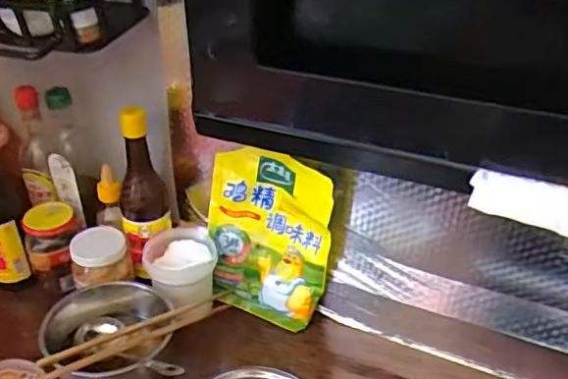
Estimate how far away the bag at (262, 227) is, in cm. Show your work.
Endpoints: (274, 151), (275, 325)
Actual span ≈ 22.4 cm
Apparent span = √((275 − 274)² + (325 − 151)²) = 174 px
Focal length ≈ 590 px
Distance from the camera = focal length × actual span / apparent span = 590 × 22.4 / 174 = 76.0 cm
